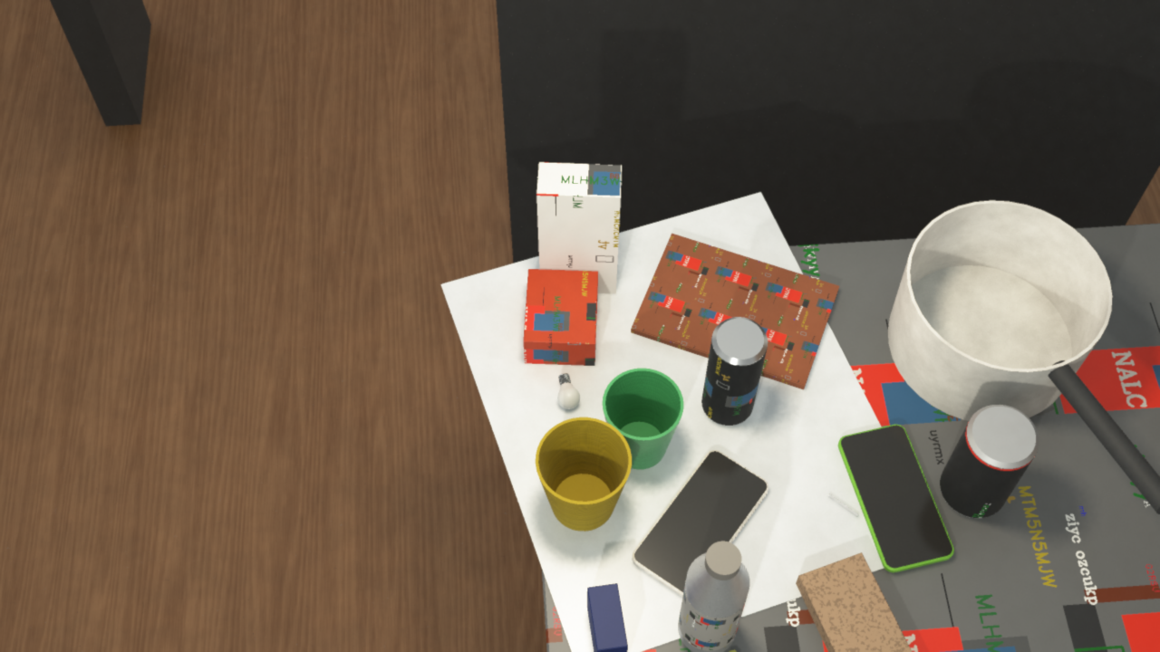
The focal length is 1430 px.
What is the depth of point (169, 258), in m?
2.648
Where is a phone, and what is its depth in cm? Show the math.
Pixel: (895, 498)
Endpoints: (870, 430), (921, 565)
Size in the image = sqrt((921 - 870)^2 + (565 - 430)^2) = 144 px
Physical size: about 14.5 cm
Distance from the camera = focal length * physical size / size in the image = 1430 * 14.5 / 144 = 144.0 cm
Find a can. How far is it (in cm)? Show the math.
Pixel: (989, 461)
Endpoints: (956, 444), (1019, 478)
Size in the image = sqrt((1019 - 956)^2 + (478 - 444)^2) = 72 px
Physical size: about 6.4 cm
Distance from the camera = focal length * physical size / size in the image = 1430 * 6.4 / 72 = 127.1 cm
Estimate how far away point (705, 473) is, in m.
1.413
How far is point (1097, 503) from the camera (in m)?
1.408
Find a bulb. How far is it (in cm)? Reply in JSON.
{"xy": [567, 392], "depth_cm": 144.2}
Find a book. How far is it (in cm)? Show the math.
Pixel: (731, 289)
Endpoints: (651, 281), (821, 338)
Size in the image = sqrt((821 - 651)^2 + (338 - 281)^2) = 179 px
Physical size: about 18.9 cm
Distance from the camera = focal length * physical size / size in the image = 1430 * 18.9 / 179 = 151.0 cm
